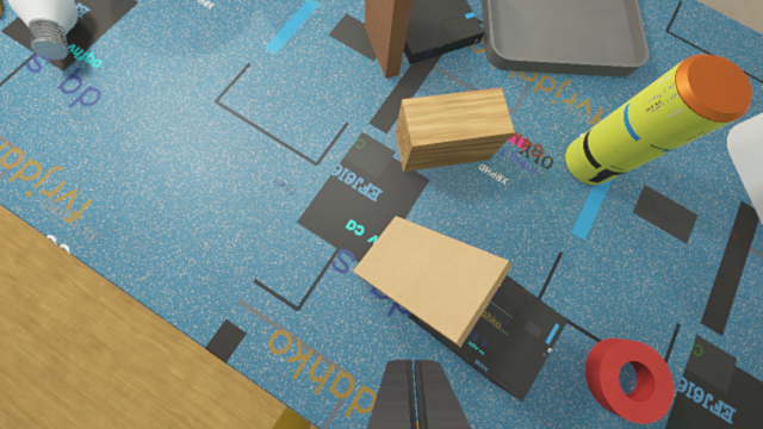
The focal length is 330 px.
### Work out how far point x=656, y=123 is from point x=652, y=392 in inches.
8.8

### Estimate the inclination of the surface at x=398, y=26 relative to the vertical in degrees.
0

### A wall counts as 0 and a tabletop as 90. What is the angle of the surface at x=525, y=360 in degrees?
90

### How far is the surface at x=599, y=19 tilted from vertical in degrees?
90

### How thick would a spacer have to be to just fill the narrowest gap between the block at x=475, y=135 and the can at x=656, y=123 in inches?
3.1

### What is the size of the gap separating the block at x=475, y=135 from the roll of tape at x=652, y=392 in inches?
7.9

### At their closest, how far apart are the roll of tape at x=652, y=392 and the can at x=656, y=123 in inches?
5.9

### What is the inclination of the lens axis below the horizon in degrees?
75

